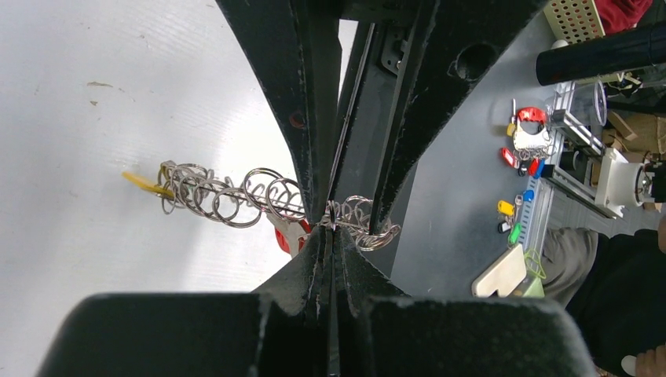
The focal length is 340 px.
Compute the depth of the yellow key at column 141, row 182 in camera coordinates.
A. 48 centimeters
B. 30 centimeters
Answer: B
What distance is there between the surface at column 464, row 161 and the yellow key at column 141, row 182?
A. 30 centimeters
B. 19 centimeters
C. 48 centimeters
Answer: C
Where along the depth axis is the surface at column 23, row 287, counting from the camera?
A. 41 centimeters
B. 27 centimeters
Answer: B
Quick check: how far is the surface at column 459, row 227 from the surface at column 110, row 243?
A. 28 centimeters
B. 87 centimeters
C. 151 centimeters
D. 50 centimeters
Answer: D
